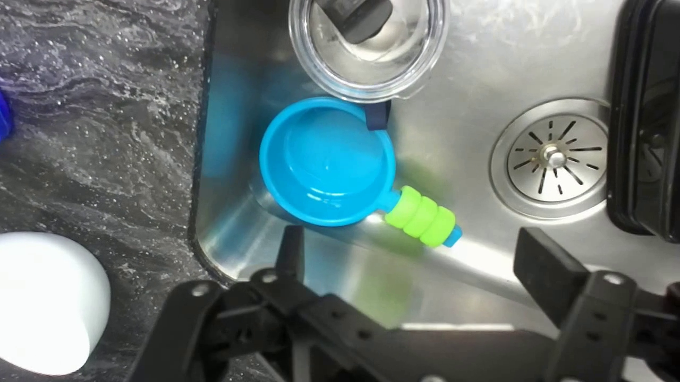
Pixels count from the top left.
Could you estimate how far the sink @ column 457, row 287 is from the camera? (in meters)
0.399 m
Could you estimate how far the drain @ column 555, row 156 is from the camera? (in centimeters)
35.0 cm
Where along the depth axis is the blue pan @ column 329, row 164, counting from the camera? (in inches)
15.0 in
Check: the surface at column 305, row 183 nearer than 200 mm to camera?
no
